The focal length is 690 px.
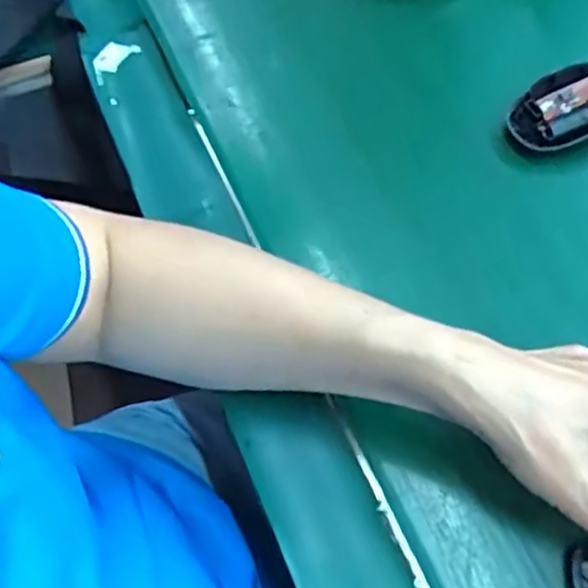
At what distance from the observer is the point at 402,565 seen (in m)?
0.343

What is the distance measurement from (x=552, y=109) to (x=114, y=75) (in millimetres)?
312

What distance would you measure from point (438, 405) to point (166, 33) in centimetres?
36.7

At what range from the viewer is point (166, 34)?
0.531m

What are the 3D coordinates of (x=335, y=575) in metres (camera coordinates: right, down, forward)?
(0.022, 0.137, 0.343)

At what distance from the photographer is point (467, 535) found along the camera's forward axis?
0.346m

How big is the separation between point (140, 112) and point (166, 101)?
0.019 metres

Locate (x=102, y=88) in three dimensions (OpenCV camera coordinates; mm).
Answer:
(-132, -145, 508)

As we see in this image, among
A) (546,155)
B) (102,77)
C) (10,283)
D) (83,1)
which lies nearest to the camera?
(10,283)

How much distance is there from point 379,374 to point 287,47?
0.291 meters

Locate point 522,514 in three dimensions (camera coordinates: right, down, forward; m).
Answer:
(0.119, 0.115, 0.351)

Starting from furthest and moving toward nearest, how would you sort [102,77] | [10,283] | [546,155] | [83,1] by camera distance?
[83,1]
[102,77]
[546,155]
[10,283]

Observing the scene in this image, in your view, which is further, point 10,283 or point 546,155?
point 546,155

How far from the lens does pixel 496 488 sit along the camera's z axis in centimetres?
35.8

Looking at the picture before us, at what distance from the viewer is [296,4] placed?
1.729 ft

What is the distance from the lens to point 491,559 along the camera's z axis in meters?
0.340

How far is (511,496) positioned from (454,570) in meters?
0.050

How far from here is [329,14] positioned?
0.510 metres

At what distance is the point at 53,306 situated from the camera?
0.318 metres

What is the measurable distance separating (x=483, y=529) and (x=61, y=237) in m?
0.247

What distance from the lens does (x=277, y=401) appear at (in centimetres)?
36.9

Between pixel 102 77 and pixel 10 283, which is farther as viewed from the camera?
pixel 102 77
